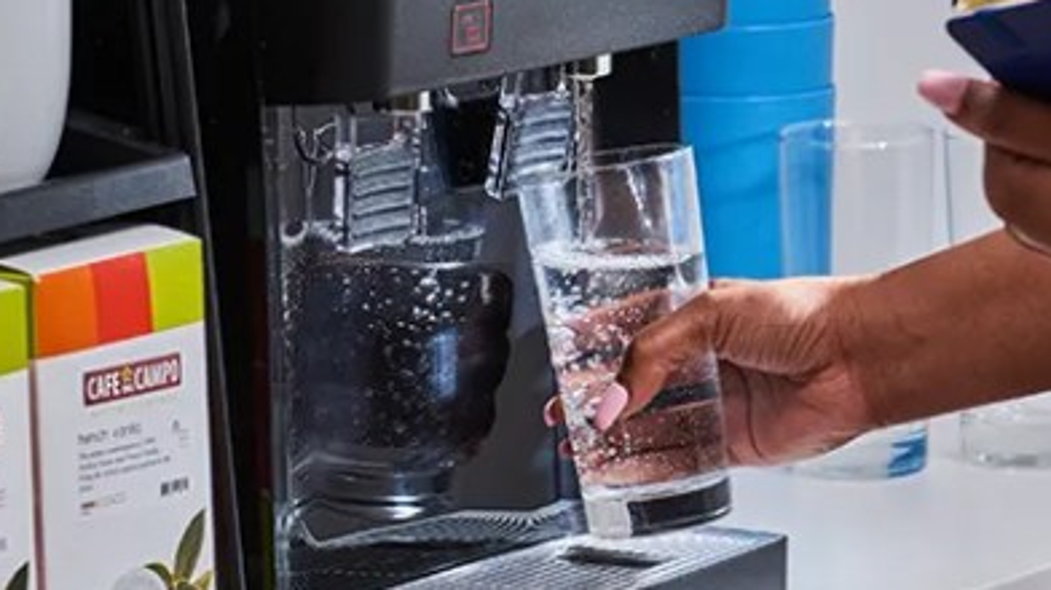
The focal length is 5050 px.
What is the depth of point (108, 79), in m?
2.036
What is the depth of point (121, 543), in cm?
185.8
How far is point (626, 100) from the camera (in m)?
2.247
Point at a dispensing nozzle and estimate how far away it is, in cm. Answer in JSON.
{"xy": [379, 175], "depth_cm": 213.5}
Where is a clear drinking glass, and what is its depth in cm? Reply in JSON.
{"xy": [596, 323], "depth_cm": 206.9}
